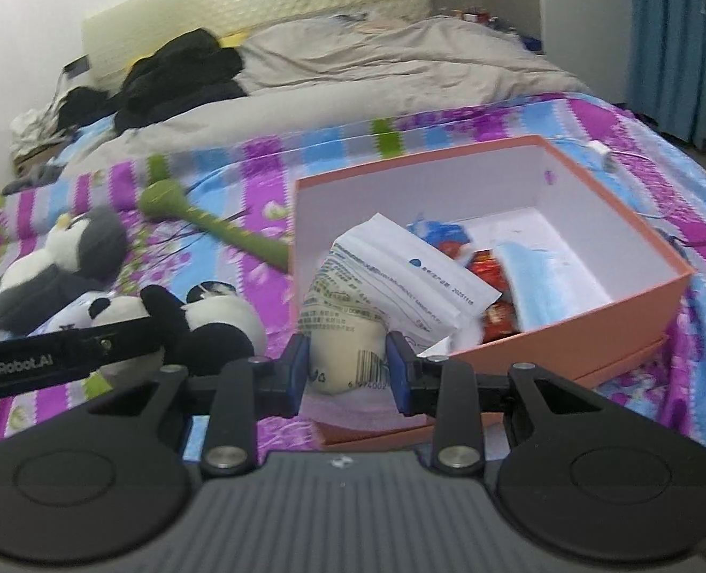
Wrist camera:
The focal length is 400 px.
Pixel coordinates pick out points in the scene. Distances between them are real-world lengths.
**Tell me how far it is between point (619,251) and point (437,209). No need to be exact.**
26 cm.

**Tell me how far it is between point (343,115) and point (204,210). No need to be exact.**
33 cm.

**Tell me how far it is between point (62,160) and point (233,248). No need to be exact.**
119 cm.

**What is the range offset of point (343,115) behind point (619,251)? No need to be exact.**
39 cm.

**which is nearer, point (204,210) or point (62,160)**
Point (204,210).

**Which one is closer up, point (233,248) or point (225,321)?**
Point (225,321).

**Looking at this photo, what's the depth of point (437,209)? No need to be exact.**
53 cm.

